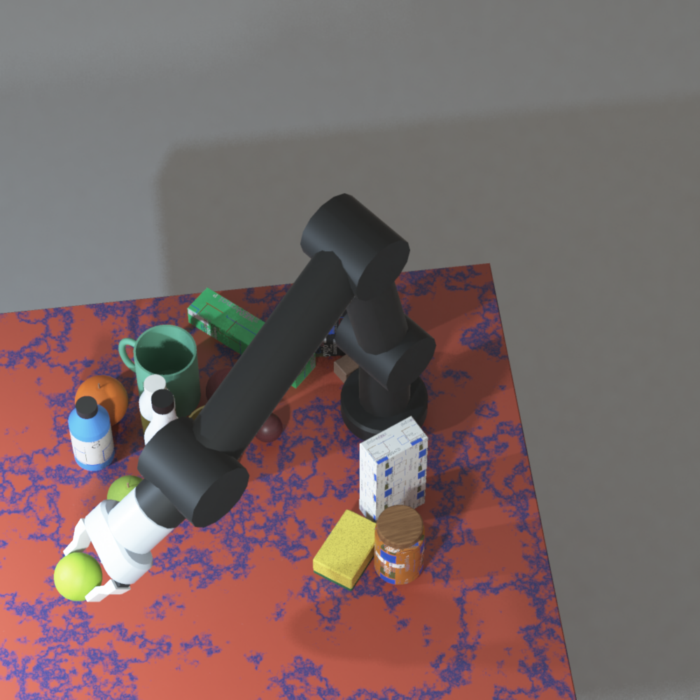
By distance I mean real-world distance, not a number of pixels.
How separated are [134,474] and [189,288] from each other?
107.0cm

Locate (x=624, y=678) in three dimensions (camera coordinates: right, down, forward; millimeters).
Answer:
(453, 542, 3899)

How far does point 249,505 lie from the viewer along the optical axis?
328.7cm

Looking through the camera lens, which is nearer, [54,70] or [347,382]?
[347,382]

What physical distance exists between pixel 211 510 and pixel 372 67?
6.280 feet

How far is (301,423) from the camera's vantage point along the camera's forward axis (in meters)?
3.36

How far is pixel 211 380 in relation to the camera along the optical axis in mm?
3336

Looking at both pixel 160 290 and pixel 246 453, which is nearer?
pixel 246 453

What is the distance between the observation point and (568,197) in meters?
4.46

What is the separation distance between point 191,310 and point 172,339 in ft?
0.32

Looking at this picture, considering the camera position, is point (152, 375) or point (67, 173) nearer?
point (152, 375)

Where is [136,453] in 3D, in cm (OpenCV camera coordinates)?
(-30.0, 14.7, 333.4)

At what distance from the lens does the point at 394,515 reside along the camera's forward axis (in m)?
3.15

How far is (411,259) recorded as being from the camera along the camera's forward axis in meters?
4.38

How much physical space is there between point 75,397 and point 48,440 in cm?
7.3

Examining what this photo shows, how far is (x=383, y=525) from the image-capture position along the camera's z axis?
313.9 cm

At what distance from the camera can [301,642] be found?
3167mm
